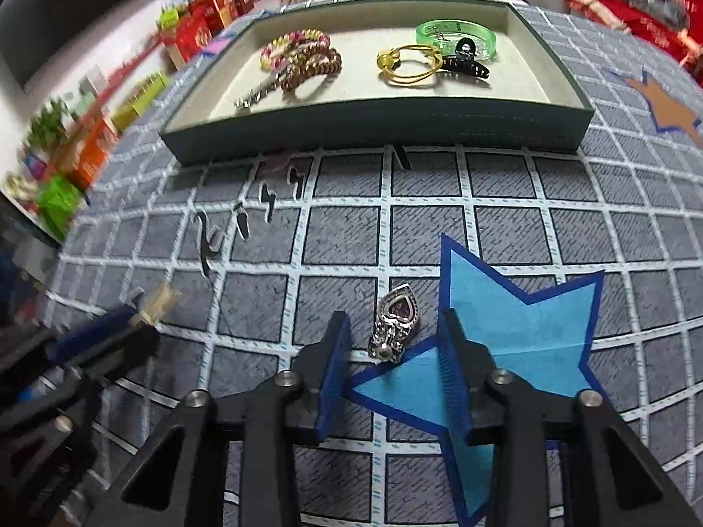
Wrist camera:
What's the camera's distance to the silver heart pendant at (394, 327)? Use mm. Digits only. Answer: 124
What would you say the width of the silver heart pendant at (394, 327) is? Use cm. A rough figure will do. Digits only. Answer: 2
